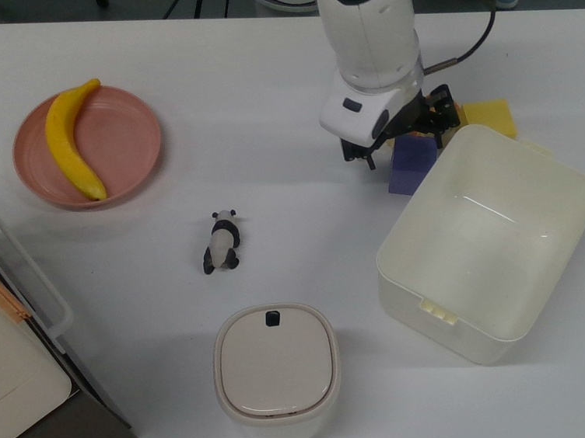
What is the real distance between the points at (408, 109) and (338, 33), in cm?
15.3
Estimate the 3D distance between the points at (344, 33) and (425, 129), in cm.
23.8
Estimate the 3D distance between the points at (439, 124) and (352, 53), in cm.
23.3
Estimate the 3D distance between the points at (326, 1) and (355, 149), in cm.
27.5
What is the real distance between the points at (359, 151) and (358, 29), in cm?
26.1
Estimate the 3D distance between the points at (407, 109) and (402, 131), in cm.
8.2
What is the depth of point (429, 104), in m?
0.831
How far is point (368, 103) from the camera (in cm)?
72.2
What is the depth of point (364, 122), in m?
0.723
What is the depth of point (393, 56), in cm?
68.1
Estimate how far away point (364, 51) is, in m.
0.660
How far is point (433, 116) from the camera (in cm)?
87.7
